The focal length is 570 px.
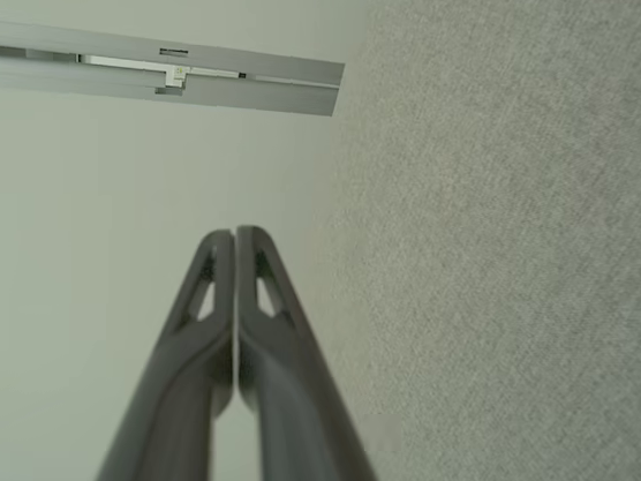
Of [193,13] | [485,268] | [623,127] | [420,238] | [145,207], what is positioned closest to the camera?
[623,127]

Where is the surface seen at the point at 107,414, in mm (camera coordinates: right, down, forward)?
(-406, 338, 1067)

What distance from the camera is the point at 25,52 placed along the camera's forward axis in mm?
654

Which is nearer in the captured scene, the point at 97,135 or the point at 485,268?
the point at 485,268

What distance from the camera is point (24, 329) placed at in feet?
2.981

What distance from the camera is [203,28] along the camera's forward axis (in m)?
0.686

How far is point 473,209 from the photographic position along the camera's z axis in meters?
0.246

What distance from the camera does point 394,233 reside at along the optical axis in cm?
31.0

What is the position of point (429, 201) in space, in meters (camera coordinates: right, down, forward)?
(0.049, -0.018, 0.277)

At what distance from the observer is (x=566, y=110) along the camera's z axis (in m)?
0.202

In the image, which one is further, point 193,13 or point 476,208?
point 193,13

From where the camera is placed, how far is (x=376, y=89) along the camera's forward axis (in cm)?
34.9

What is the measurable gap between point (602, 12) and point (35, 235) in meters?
0.807

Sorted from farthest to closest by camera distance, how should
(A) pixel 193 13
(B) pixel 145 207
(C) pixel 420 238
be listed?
(B) pixel 145 207, (A) pixel 193 13, (C) pixel 420 238

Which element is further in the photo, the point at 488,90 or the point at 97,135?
the point at 97,135

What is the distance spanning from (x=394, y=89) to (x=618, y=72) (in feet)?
0.502

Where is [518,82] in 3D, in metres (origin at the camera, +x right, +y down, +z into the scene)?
(0.073, -0.059, 0.224)

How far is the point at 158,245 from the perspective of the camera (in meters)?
0.865

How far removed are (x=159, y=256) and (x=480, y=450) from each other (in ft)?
2.342

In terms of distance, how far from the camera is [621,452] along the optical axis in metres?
0.180

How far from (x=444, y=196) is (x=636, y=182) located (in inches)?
3.74

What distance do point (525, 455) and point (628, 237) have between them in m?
0.084
